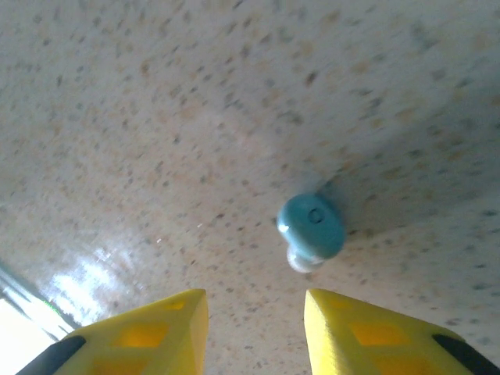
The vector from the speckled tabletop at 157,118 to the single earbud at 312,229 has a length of 6.6 cm.
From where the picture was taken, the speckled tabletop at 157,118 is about 10.9 cm away.
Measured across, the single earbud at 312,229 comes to 1.8 cm.
